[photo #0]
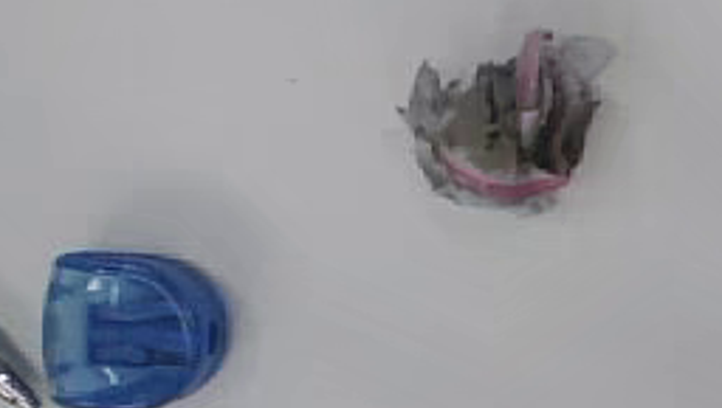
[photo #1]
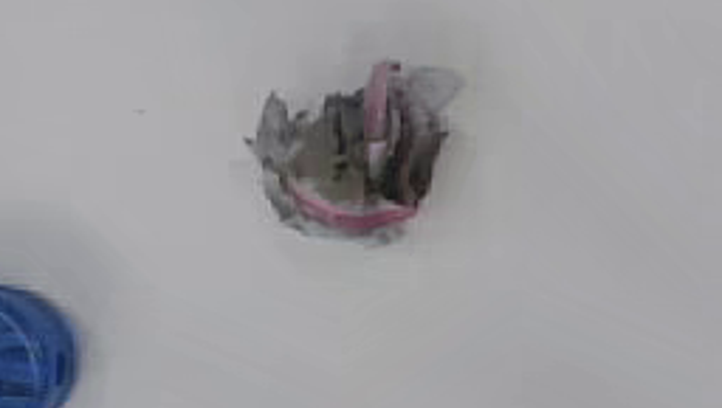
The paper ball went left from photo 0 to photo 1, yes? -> Yes.
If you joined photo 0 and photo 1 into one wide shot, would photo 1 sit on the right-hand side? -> Yes.
